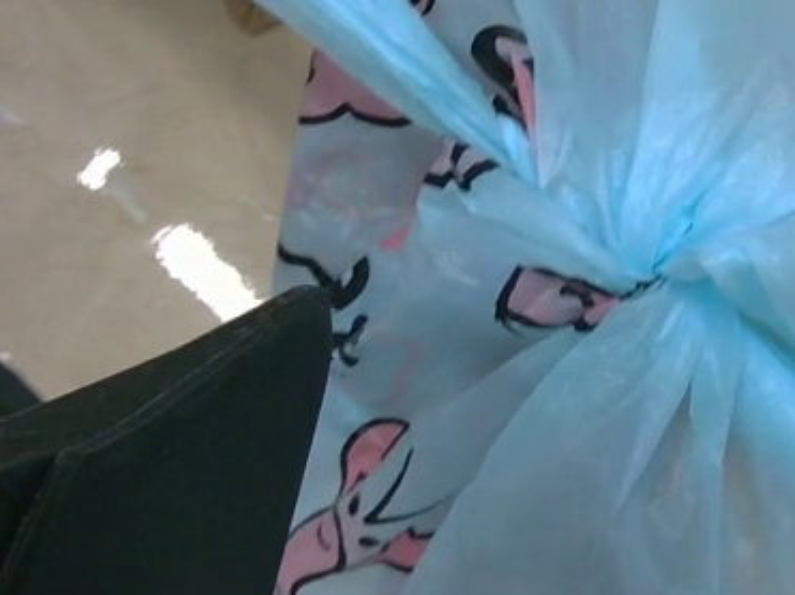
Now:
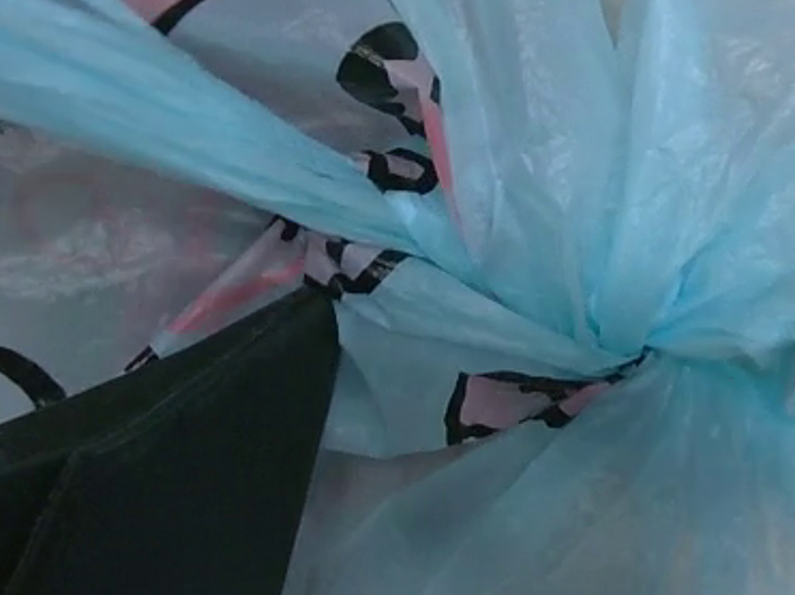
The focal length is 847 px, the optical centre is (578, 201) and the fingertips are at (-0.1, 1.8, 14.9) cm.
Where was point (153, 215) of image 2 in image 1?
[392, 182]
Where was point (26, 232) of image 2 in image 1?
[332, 187]
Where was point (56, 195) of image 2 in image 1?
[350, 165]
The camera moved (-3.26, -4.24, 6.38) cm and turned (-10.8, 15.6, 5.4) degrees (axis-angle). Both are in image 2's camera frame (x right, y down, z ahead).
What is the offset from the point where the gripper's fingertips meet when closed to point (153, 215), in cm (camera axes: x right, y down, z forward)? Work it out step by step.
Match in image 1: (392, 182)
Lens distortion: small
With the camera's turn undone = (392, 182) rotated by (10.8, -15.6, -5.4) degrees = (111, 40)
Disparity in y = 40 - 215 = -175 px
Pixels from centre = 40 - 201 = -161 px
Depth = (focal length * move down - pixels from centre * move ahead) / disparity = (847 * (-4.24) - (-161) * 6.38) / (-175) = (-3591.28 - (-1027.18)) / (-175) = -2564.1 / (-175) = 14.7 cm
Right of the camera = (x - centre x) * depth / focal length = (153 - 578) * 14.7 / 847 = -7.4 cm
Down from the camera = (y - centre y) * depth / focal length = (215 - 201) * 14.7 / 847 = 0.2 cm
Offset = (right, down, depth) - fingertips = (-7.4, 0.2, 14.7) - (-0.1, 1.8, 14.9) = (-7.3, -1.6, -0.2) cm
Between the fingers? no
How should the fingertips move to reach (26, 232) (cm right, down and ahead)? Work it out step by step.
Match in image 1: (332, 187)
Lens distortion: small
With the camera's turn undone = (332, 187) rotated by (10.8, -15.6, -5.4) degrees = (36, 51)
Disparity in y = 51 - 232 = -181 px
Pixels from centre = 51 - 201 = -150 px
Depth = (focal length * move down - pixels from centre * move ahead) / disparity = (847 * (-4.24) - (-150) * 6.38) / (-181) = (-3591.28 - (-957)) / (-181) = -2634.28 / (-181) = 14.6 cm
Right of the camera: about -9.7 cm
Down from the camera: about 0.5 cm
Offset = (right, down, depth) - fingertips = (-9.7, 0.5, 14.6) - (-0.1, 1.8, 14.9) = (-9.6, -1.3, -0.3) cm
Between the fingers? no
